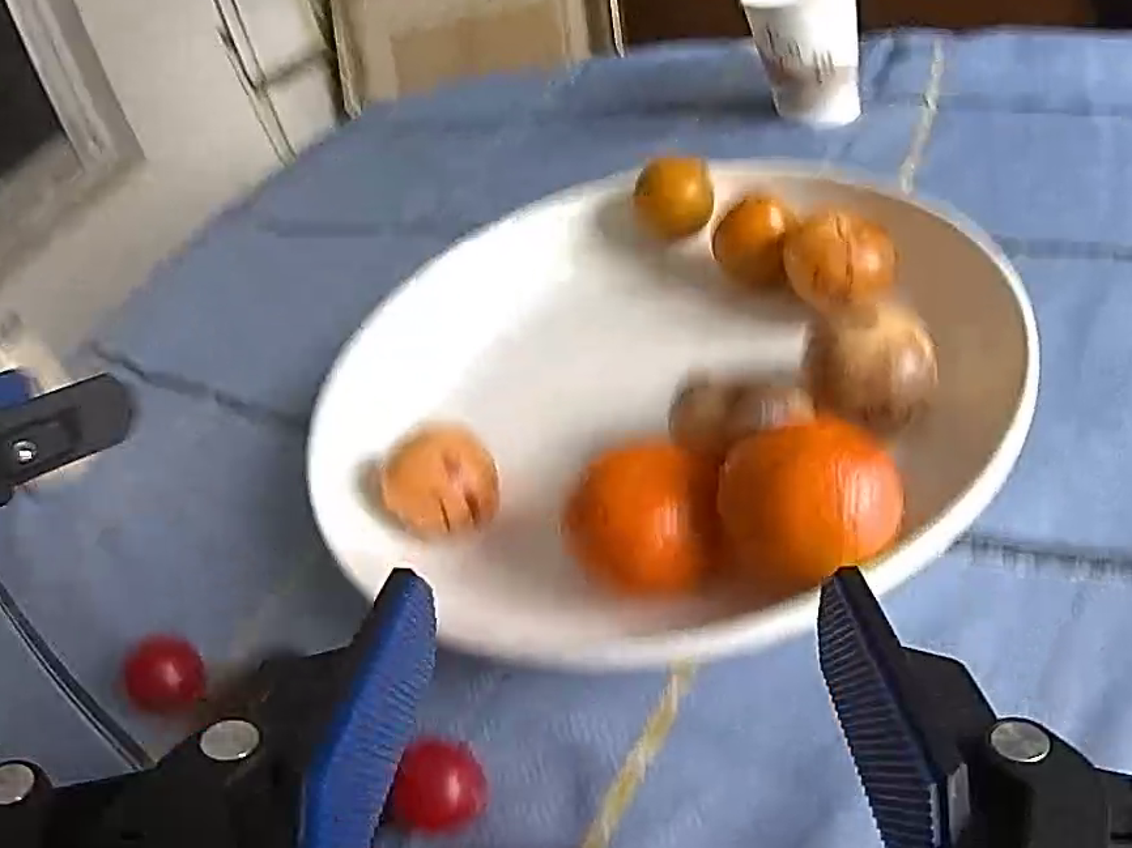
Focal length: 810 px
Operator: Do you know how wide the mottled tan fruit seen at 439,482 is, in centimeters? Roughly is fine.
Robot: roughly 4 cm
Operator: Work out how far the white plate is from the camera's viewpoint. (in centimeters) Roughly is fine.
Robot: Looks like 35 cm.
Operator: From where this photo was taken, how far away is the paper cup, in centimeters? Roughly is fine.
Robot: Roughly 42 cm.
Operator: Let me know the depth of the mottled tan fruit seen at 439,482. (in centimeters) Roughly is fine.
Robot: Maybe 25 cm.
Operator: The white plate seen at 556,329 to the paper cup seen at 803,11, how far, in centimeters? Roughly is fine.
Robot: Best guess: 24 cm.
